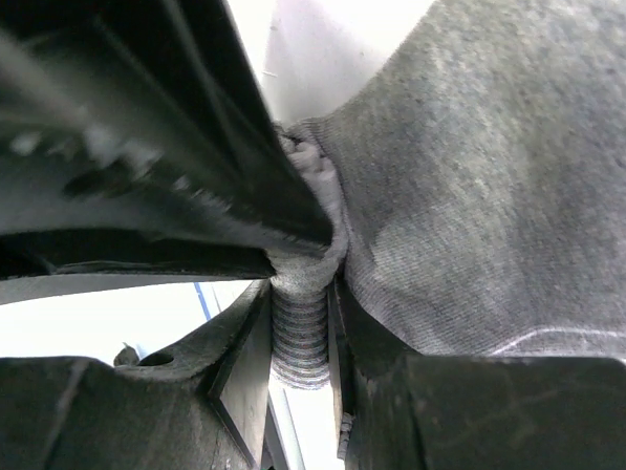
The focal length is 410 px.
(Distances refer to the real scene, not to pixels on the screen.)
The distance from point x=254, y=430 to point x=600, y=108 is 10 centimetres.
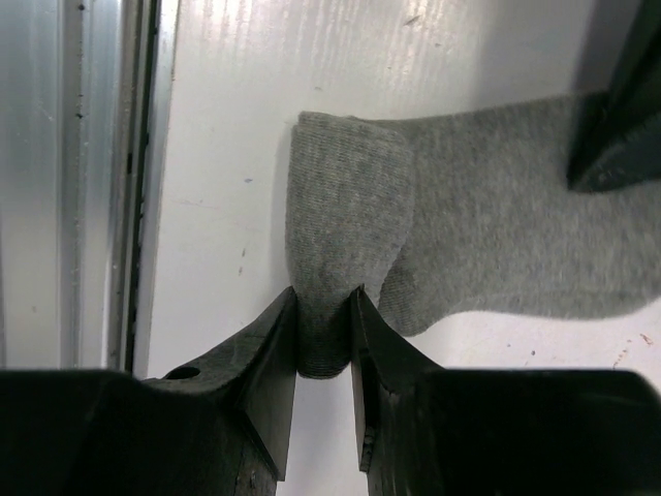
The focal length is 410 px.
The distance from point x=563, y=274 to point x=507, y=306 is 3 centimetres.
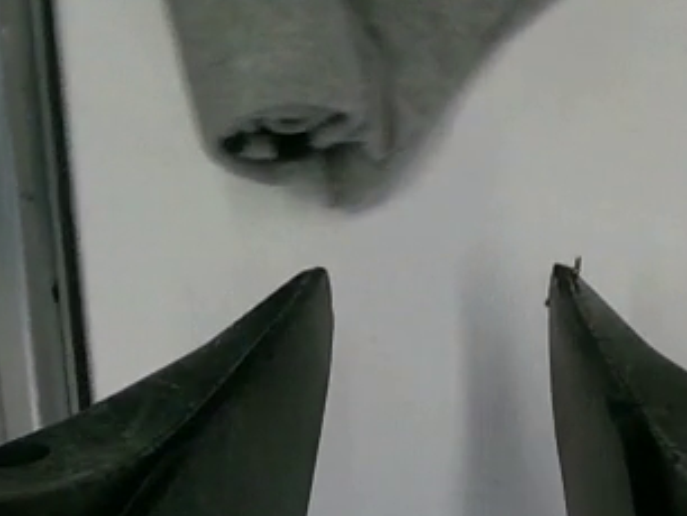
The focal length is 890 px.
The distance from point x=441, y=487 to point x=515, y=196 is 8 centimetres.
